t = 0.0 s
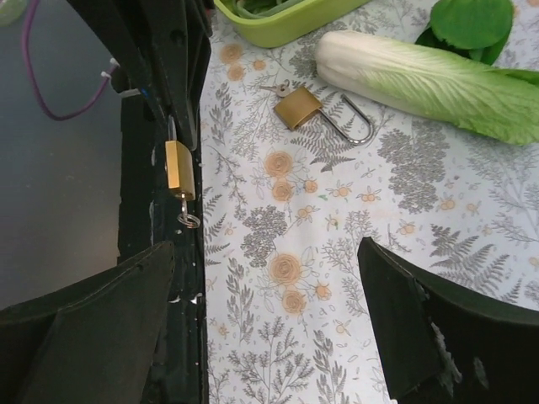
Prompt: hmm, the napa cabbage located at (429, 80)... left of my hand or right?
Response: right

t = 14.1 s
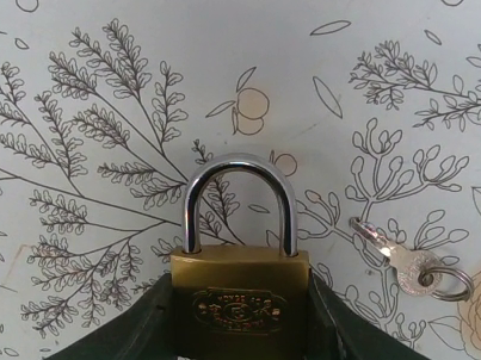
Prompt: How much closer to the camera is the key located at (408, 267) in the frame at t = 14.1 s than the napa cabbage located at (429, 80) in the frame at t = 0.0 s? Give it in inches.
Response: 9.3 inches

